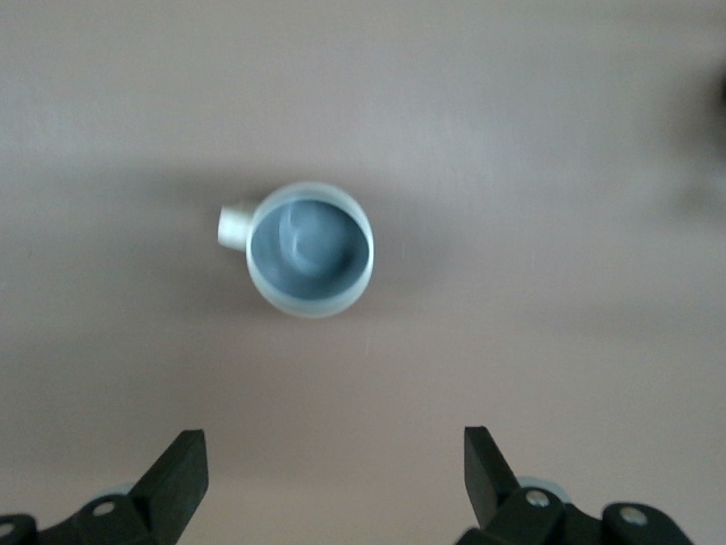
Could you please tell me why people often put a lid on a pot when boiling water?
A lid traps heat, so the water boils sooner and uses less energy.

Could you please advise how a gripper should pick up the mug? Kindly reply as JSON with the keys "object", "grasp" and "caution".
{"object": "mug", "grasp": "close the fingers gently on opposite sides of the body, or hold it by the handle", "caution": "keep it upright and avoid squeezing hard, as it may be breakable"}

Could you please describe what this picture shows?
A mug with a pale rim and a bluish interior sits on a plain, light-coloured surface, seen from above with two dark gripper fingers at the bottom edge.

Checking: how far is the spot at (517, 503) from my camera right now?
roughly 10.3 cm

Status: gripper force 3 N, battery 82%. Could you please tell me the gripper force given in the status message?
3 N

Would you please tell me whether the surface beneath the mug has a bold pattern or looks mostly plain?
Mostly plain, with soft shadows

